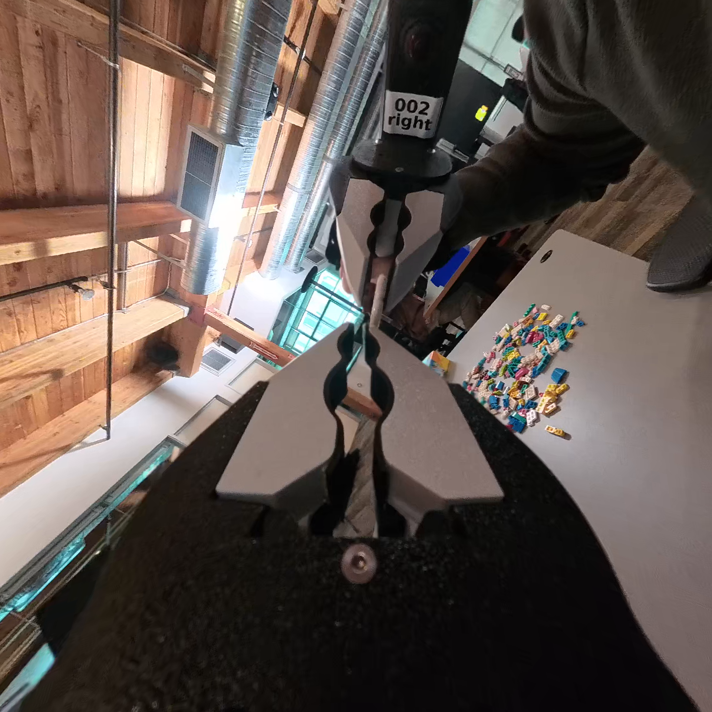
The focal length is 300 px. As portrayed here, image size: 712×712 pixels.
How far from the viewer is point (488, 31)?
4.611m

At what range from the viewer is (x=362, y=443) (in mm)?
4780

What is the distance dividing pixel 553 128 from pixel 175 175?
3.897 meters

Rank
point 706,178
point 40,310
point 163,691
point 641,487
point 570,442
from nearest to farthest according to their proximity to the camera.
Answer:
point 163,691 → point 706,178 → point 641,487 → point 570,442 → point 40,310

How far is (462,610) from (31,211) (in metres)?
3.272

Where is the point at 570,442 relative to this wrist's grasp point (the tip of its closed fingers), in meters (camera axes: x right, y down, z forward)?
(0.265, 0.122, 0.216)

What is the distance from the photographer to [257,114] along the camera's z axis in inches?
95.67

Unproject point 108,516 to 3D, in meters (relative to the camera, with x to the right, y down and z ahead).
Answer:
(-2.948, 1.907, 3.552)

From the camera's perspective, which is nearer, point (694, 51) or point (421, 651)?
point (421, 651)

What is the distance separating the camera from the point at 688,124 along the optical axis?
0.166 m

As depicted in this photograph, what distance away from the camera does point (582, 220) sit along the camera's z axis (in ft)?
7.098

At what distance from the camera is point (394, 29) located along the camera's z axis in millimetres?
168

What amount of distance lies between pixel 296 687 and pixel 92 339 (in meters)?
3.993

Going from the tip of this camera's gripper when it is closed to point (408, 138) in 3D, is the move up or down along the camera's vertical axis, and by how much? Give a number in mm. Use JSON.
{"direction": "up", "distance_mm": 151}

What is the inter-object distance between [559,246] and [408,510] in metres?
0.819

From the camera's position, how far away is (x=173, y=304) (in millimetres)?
3902

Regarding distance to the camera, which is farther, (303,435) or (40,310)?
(40,310)

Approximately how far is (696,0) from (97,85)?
129.43 inches

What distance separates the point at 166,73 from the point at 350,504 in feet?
13.840

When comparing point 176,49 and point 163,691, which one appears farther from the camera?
point 176,49

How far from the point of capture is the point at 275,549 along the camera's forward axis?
0.051 meters

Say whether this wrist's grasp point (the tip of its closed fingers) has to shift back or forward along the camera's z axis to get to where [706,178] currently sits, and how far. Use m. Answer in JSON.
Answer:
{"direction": "forward", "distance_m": 0.039}

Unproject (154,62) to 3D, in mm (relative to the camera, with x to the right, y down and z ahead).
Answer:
(-1347, -1965, 1999)

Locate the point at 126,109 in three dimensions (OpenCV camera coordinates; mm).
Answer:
(-1808, -1943, 2355)

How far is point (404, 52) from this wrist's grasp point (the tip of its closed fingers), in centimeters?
17.0

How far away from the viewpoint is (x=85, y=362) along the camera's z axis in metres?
2.851

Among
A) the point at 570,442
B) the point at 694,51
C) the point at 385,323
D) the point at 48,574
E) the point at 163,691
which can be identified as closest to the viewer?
the point at 163,691
